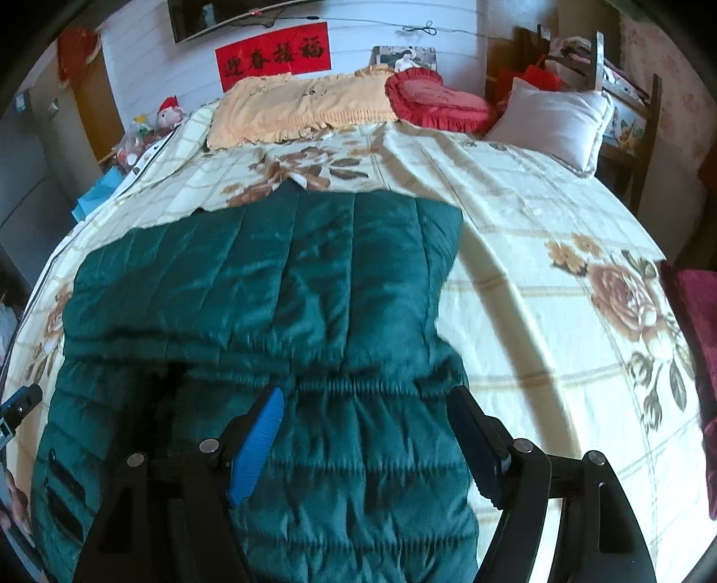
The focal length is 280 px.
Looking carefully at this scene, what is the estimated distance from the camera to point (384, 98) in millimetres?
680

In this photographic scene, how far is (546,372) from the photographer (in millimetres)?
174

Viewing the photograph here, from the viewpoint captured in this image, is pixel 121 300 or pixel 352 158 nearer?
pixel 121 300

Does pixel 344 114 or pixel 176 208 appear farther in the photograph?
pixel 344 114

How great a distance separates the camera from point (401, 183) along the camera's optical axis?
1.174ft

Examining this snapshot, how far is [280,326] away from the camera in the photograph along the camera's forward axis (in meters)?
0.15

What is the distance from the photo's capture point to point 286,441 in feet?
0.49

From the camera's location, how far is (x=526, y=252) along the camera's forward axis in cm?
26.6

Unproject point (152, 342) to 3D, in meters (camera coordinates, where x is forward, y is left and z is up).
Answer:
(0.163, 0.154, -0.017)

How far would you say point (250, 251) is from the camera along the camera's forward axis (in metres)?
0.18

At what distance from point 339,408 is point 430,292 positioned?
9.5cm

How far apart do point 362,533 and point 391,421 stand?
69 millimetres

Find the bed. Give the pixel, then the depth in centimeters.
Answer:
(537, 278), 24.3 centimeters

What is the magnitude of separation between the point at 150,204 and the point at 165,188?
0.249ft

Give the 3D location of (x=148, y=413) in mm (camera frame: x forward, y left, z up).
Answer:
(159, 163, -72)

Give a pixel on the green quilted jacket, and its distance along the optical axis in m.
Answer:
(278, 287), 0.166 m

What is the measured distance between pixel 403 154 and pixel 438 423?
17.86 inches

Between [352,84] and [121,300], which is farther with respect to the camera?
[352,84]

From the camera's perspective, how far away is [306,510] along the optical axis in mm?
125
